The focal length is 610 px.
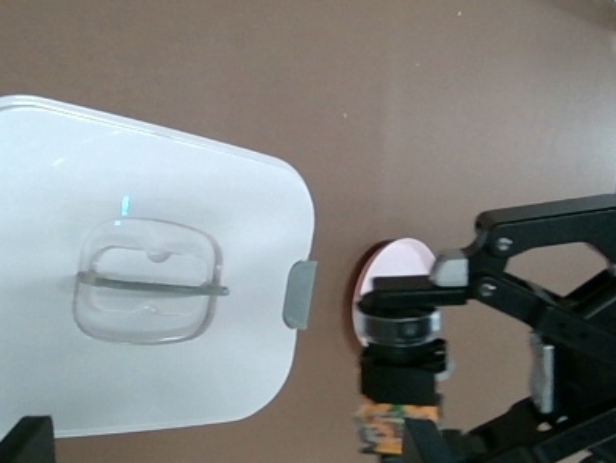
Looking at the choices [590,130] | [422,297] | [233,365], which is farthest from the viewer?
[590,130]

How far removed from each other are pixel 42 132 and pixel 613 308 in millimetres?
348

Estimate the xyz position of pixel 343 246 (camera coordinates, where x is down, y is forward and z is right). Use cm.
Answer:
(2.0, 82.2, 4.6)

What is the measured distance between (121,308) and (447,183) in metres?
0.642

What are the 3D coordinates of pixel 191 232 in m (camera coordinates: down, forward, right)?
(0.001, 0.487, -0.095)

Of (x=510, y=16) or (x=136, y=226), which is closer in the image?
(x=136, y=226)

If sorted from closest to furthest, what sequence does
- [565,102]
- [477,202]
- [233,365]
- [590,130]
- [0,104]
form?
[0,104], [233,365], [477,202], [565,102], [590,130]

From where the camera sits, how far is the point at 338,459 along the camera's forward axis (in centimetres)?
85.8

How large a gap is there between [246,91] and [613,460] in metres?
0.540

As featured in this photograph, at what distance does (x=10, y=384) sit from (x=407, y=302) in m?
0.284

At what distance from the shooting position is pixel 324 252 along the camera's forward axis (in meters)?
0.800

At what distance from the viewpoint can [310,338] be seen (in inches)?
31.44

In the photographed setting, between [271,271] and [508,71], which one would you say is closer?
[271,271]

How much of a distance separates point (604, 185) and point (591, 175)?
66 millimetres

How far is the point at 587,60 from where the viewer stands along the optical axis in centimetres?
122.8

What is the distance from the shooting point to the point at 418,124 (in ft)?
2.952

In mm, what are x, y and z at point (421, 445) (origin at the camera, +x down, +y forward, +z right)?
(48, 140, 26)

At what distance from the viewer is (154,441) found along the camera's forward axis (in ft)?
2.155

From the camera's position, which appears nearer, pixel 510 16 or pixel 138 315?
pixel 138 315

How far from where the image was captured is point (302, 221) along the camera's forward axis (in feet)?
1.838

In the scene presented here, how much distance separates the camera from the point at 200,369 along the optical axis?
50.6 cm

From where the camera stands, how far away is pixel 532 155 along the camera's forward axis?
1.128 meters

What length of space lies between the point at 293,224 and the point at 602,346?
0.333m
